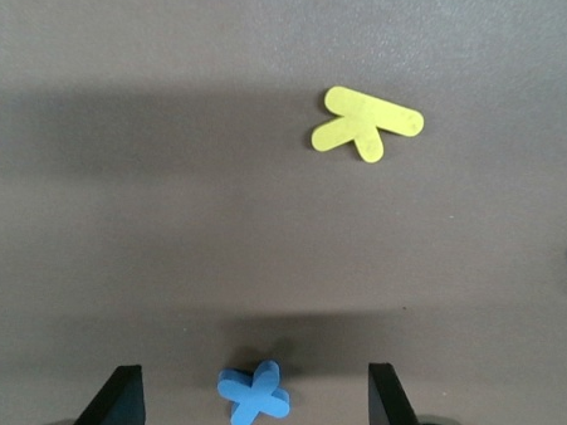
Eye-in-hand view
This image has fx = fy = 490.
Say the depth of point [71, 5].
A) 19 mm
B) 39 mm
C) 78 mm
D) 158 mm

D)

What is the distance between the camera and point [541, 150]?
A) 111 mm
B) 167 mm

B)

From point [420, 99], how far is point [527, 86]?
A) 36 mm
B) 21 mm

A)

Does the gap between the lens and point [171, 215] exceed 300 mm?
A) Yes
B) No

B)

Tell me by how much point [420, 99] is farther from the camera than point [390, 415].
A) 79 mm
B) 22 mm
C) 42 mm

C)

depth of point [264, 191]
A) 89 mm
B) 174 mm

B)

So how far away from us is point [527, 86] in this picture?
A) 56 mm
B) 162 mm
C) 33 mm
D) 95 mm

B)

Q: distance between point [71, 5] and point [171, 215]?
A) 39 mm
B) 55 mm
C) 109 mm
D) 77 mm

D)

